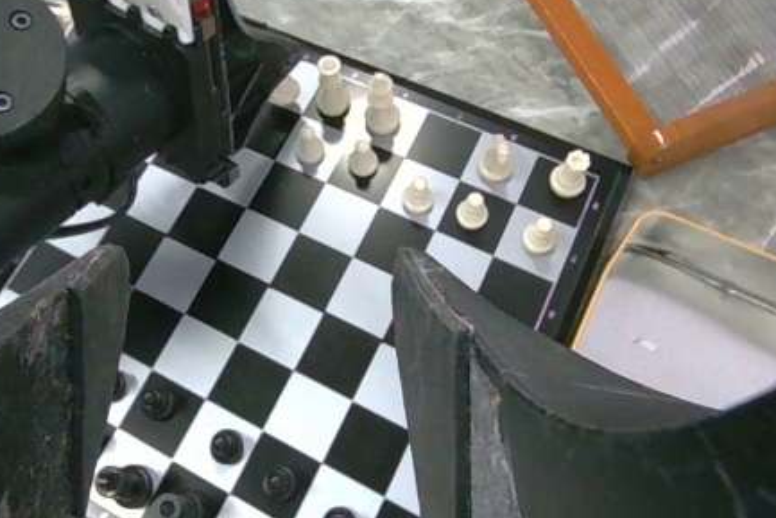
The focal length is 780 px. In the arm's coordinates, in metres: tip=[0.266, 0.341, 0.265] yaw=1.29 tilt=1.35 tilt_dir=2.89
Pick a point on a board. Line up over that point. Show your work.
Board: at (260, 257)
Going straight down, the gripper lands at: (326, 451)
Gap right in the image ~ -0.033 m
Gap up in the image ~ 0.097 m
Image right, in the arm's axes = (cos(yaw), sin(yaw)) = (cos(1.29), sin(1.29)) = (0.277, 0.961)
Image up, in the arm's axes = (-sin(yaw), cos(yaw)) = (-0.961, 0.277)
Move = gap right * image right + gap up * image up = -0.033 * (0.277, 0.961) + 0.097 * (-0.961, 0.277) = (-0.102, -0.005) m
New position = tip + move = (0.266, 0.341) + (-0.102, -0.005) = (0.164, 0.336) m
Distance to move = sqrt((-0.102)**2 + (-0.005)**2) = 0.102 m
Lined up already (within 0.02 m)? 0.102 >= 0.02, so no
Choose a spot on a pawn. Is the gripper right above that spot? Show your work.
Pawn: at (382, 117)
Going straight down, the gripper lands at: (326, 451)
Gap right in the image ~ 0.034 m
Gap up in the image ~ 0.169 m
Image right, in the arm's axes = (cos(yaw), sin(yaw)) = (cos(1.29), sin(1.29)) = (0.277, 0.961)
Image up, in the arm's axes = (-sin(yaw), cos(yaw)) = (-0.961, 0.277)
Move = gap right * image right + gap up * image up = 0.034 * (0.277, 0.961) + 0.169 * (-0.961, 0.277) = (-0.153, 0.079) m
New position = tip + move = (0.266, 0.341) + (-0.153, 0.079) = (0.113, 0.420) m
Distance to move = sqrt((-0.153)**2 + 0.079**2) = 0.172 m
Lined up (within 0.02 m)? 0.172 >= 0.02, so no
